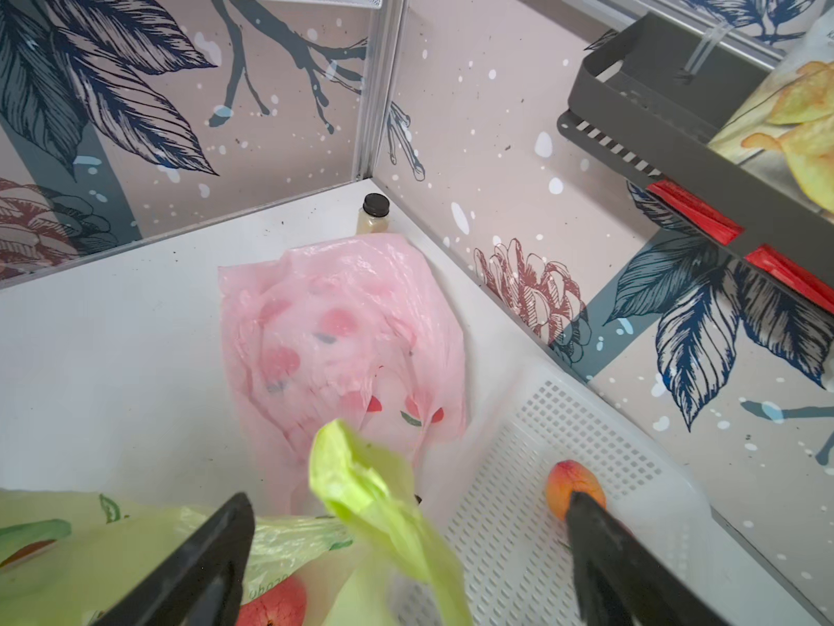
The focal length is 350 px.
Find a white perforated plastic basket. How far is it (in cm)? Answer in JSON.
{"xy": [553, 422], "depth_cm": 48.0}
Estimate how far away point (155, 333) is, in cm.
46.5
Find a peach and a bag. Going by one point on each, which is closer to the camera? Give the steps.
Peach: at (571, 477), depth ≈ 42.1 cm
Bag: at (341, 331), depth ≈ 53.5 cm
Comparison: 42.1 < 53.5
Closer: peach
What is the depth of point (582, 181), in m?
0.525
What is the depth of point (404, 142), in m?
0.734
